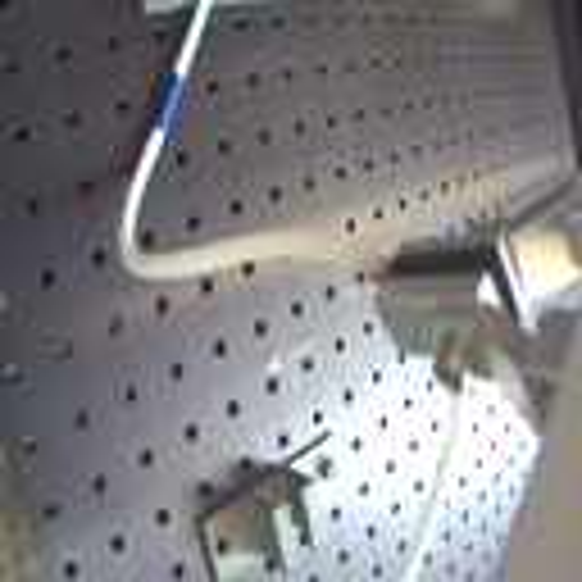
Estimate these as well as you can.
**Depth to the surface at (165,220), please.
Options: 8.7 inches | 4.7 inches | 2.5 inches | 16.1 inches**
8.7 inches

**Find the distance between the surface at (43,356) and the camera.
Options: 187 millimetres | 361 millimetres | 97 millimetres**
187 millimetres

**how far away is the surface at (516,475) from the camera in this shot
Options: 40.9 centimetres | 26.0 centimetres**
40.9 centimetres

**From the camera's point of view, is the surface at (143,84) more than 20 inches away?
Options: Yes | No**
No

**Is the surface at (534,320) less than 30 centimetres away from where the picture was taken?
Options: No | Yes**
No

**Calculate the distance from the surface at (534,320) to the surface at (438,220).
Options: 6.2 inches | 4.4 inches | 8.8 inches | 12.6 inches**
6.2 inches

